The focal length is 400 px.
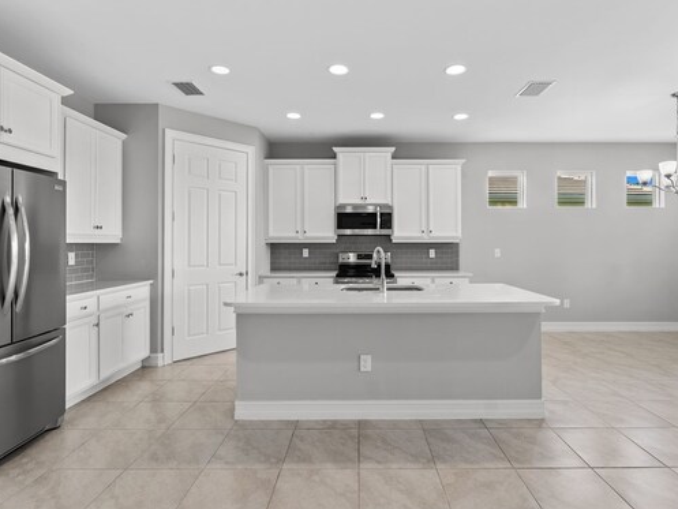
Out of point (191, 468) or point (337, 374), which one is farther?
point (337, 374)

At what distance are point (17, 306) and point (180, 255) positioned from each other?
195 cm

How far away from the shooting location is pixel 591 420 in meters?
2.76

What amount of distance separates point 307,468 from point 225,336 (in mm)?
2715

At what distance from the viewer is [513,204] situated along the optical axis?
18.6 ft

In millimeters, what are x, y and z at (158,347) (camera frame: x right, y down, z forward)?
(-1850, 954, 4287)

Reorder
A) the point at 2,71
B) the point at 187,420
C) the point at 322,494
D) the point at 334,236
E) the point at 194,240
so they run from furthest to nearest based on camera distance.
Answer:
the point at 334,236, the point at 194,240, the point at 187,420, the point at 2,71, the point at 322,494

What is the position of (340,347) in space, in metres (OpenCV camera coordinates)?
(0.02, 0.67, 2.94)

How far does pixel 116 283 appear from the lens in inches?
156

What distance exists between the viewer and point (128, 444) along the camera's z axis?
2647 millimetres

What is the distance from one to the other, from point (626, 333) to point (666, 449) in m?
3.62

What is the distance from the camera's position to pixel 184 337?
174 inches

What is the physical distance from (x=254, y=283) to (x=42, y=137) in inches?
106

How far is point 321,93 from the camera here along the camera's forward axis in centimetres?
383

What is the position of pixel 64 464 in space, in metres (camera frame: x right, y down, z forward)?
(-1.56, 1.20, 2.43)

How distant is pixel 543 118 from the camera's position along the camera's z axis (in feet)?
14.6

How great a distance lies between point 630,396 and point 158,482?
350 centimetres

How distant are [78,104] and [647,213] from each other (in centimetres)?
723

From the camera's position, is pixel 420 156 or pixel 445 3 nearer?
pixel 445 3

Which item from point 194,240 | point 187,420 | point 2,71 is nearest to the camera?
point 2,71

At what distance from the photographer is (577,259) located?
5558mm

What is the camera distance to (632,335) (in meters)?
5.28
